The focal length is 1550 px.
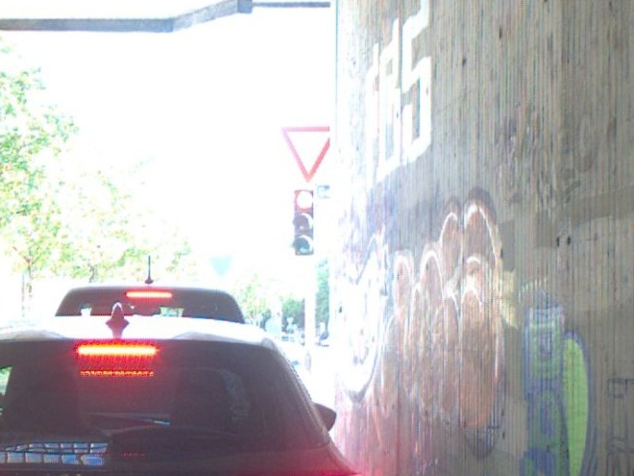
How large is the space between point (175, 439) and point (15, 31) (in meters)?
13.8

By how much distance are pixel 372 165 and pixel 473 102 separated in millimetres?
3847

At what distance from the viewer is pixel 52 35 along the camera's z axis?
1785 centimetres

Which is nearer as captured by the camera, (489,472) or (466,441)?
(489,472)

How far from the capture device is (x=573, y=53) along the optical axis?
25.6 ft

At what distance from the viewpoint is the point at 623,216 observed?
7.11 metres

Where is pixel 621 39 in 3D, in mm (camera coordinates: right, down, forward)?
(1370, -849, 7228)

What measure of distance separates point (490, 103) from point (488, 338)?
1365 mm

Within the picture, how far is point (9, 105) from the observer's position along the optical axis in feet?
198

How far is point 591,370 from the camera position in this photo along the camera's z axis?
748cm

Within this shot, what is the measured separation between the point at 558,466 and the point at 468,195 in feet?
8.32

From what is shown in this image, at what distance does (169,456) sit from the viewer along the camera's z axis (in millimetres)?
4620

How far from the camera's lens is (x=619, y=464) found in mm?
7140

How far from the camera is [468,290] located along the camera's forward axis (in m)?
10.2

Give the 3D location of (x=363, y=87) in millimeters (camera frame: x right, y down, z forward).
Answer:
(422, -1322, 14528)

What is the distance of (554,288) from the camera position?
8136 millimetres

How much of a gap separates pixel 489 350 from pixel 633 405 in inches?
103

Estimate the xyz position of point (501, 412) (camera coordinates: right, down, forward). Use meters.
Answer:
(1.09, 0.98, 9.23)

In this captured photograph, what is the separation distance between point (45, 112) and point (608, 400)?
51.6 metres
